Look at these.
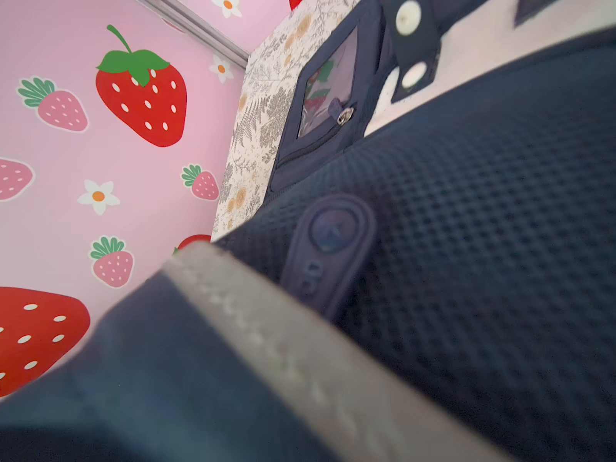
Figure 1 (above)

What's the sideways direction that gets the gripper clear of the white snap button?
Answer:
left
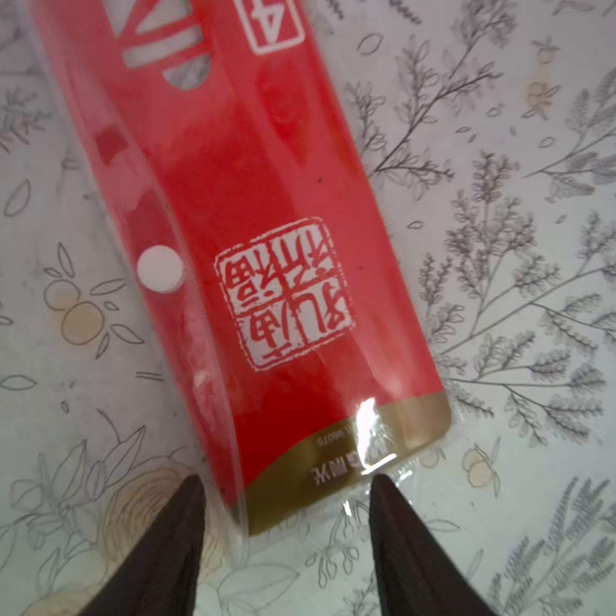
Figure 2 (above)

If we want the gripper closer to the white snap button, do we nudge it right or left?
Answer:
left
